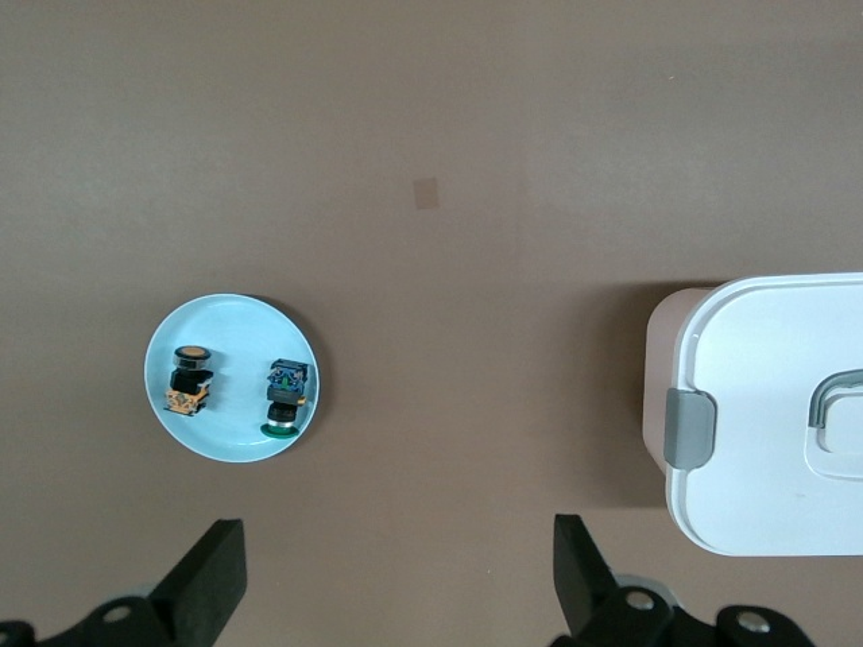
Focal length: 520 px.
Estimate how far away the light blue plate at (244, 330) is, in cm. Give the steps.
Real size ≈ 18.5 cm
Edge pixels: (169, 316), (295, 441)
Apparent size = √((295 − 169)² + (441 − 316)²) = 177 px
Depth = focal length × real size / apparent size = 520 × 18.5 / 177 = 54.4 cm
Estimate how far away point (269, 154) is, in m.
0.521
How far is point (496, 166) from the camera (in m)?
0.522
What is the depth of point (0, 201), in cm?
53.2
